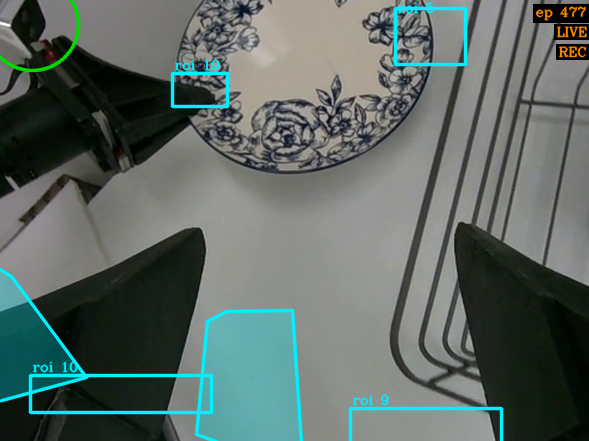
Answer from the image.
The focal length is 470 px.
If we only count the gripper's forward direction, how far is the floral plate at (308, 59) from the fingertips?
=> approximately 246 millimeters
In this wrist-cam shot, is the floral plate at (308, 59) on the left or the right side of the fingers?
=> left
